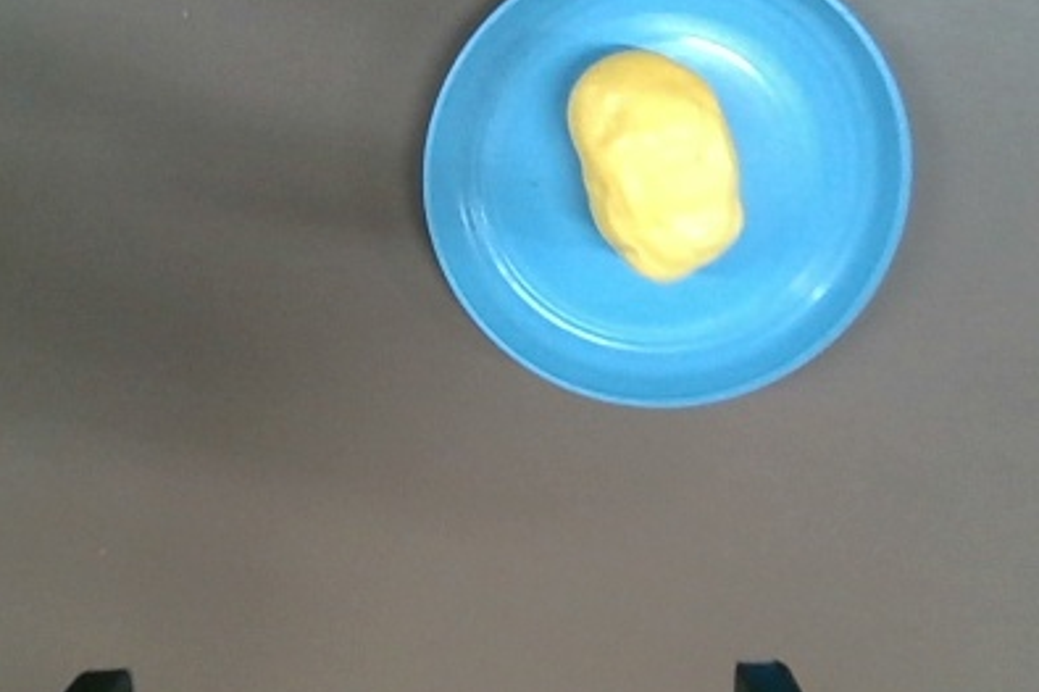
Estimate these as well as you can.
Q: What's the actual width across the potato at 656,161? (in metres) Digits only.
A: 0.059
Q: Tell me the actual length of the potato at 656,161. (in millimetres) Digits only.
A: 91
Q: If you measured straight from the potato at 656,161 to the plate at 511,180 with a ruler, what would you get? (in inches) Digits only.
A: 2.9
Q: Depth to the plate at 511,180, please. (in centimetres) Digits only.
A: 43.8
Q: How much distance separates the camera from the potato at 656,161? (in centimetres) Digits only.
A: 38.7
